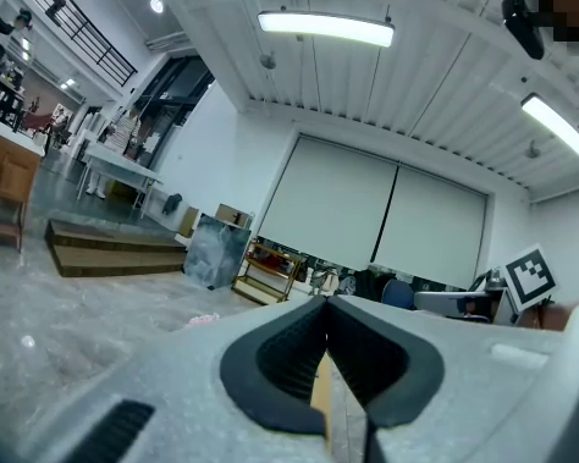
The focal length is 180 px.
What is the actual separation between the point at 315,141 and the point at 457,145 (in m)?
2.33

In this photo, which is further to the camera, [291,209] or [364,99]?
[291,209]

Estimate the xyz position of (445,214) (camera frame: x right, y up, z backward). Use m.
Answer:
(2.478, 0.206, -2.304)

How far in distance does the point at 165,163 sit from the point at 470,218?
582.1 cm

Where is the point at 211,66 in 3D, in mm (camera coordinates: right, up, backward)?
(-1240, 2288, -1996)

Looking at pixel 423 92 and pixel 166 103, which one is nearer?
pixel 423 92

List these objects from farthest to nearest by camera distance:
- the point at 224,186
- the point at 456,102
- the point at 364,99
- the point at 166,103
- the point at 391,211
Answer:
the point at 166,103
the point at 224,186
the point at 391,211
the point at 364,99
the point at 456,102

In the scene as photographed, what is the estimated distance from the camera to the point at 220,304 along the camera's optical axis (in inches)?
77.83

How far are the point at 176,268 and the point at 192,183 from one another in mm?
1582

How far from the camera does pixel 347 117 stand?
2.48 meters

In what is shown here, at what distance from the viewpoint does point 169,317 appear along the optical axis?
55.05 inches

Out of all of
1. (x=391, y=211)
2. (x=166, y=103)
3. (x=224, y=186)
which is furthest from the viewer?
(x=166, y=103)

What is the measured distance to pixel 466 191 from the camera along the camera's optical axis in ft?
7.26

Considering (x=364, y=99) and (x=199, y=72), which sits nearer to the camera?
(x=364, y=99)

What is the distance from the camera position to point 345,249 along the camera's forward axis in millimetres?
2656

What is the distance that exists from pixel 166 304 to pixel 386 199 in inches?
118.95

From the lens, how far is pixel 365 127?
2430mm

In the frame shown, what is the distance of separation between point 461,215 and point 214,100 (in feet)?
17.26

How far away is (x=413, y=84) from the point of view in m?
1.35

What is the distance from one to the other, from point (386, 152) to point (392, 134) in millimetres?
301

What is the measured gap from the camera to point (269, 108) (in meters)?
2.86

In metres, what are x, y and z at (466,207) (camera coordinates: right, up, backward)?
(2.925, 0.319, -2.208)

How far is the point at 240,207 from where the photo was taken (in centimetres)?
284.6
